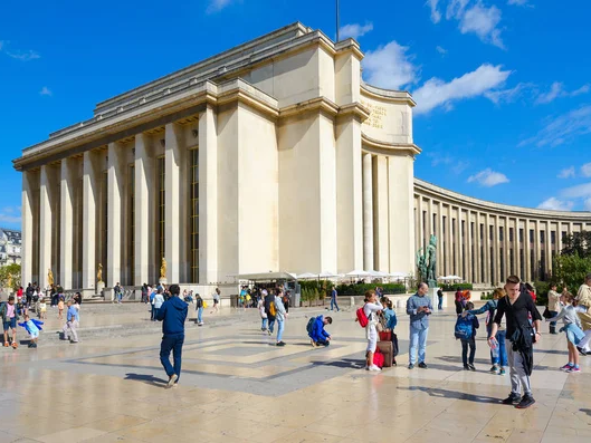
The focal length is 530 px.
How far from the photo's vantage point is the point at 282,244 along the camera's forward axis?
136 feet

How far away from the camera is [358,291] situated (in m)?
35.7

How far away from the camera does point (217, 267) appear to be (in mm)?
38252

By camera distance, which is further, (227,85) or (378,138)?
(378,138)

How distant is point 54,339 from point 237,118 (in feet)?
80.9

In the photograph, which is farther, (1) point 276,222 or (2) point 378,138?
(2) point 378,138

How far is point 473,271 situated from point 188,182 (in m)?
46.6

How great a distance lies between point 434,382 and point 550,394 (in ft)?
5.67

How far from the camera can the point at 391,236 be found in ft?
168

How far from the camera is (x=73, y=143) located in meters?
48.4

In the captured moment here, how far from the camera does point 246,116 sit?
127ft

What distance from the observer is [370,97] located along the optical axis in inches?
1945

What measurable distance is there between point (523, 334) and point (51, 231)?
52.7 metres

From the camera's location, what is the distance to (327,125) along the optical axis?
4120 cm

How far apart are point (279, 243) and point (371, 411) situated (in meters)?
34.8

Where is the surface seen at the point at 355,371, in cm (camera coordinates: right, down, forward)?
(112, 278, 980)

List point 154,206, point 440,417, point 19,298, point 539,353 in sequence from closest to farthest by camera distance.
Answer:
point 440,417
point 539,353
point 19,298
point 154,206

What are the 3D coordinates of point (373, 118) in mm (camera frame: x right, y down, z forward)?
(7413, -9748, 50102)

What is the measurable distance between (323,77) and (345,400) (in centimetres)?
3636

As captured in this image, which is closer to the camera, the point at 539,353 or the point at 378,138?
the point at 539,353

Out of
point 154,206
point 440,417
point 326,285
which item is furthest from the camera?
point 154,206

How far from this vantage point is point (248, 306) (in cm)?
3295

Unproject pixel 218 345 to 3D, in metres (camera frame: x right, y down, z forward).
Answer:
(-2.08, 3.35, 14.26)
